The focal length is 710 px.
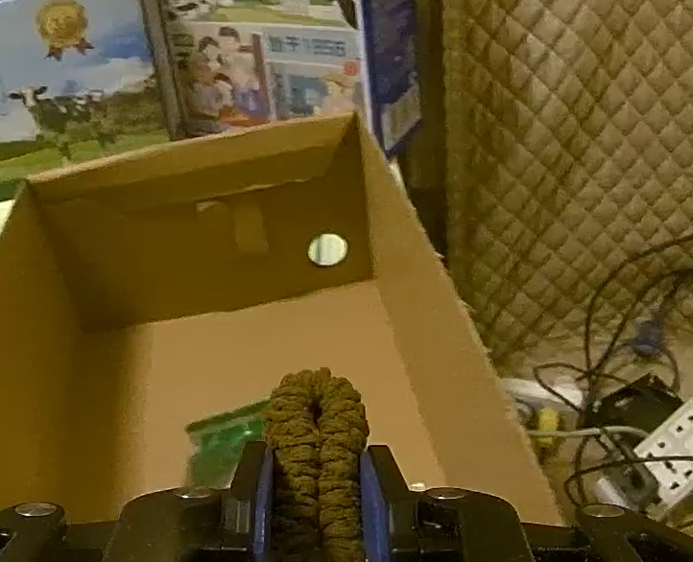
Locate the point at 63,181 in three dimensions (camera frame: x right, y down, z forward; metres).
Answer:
(-0.170, -0.061, 0.409)

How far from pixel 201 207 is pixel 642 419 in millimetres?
548

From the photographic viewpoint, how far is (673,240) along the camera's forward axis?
0.787 metres

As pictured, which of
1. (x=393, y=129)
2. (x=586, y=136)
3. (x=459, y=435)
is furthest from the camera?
(x=586, y=136)

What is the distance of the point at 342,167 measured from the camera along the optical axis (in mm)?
440

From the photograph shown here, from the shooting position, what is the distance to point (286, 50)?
59.3 centimetres

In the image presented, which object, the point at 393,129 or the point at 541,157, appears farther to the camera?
the point at 541,157

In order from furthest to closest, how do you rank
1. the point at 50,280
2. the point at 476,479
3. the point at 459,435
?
the point at 50,280 → the point at 459,435 → the point at 476,479

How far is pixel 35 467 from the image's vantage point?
1.101 ft

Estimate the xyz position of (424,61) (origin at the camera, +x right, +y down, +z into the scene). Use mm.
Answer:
(77, -212, 672)

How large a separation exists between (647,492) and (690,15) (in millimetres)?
482

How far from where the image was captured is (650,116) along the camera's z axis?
70.9 centimetres

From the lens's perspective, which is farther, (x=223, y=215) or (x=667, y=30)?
(x=667, y=30)

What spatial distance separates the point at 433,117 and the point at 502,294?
8.74 inches

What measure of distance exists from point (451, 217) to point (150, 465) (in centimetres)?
45.2

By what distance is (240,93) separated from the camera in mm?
646

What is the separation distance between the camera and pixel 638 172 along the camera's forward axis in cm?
74.1

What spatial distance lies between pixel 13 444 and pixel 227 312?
0.641 feet

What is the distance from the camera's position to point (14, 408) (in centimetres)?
32.9

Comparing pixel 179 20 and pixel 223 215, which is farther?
pixel 179 20

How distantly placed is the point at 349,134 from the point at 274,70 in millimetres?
220

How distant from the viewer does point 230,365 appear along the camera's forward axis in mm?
445

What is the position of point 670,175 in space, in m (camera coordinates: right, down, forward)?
(0.364, -0.119, 0.744)
